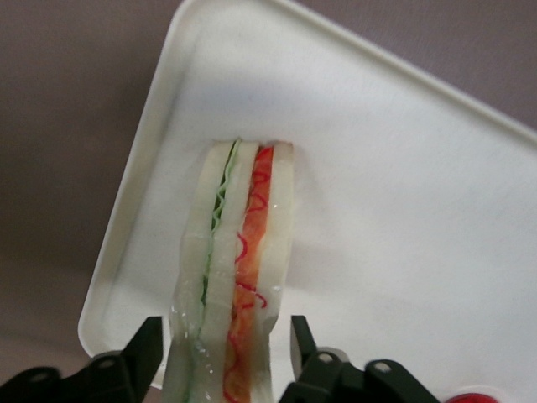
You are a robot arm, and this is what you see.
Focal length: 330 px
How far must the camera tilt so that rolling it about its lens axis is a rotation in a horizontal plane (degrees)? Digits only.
19

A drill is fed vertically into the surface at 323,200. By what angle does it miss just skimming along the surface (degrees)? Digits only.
90

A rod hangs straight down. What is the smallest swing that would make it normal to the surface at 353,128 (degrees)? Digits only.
0

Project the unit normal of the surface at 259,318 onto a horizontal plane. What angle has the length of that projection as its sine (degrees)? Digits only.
47

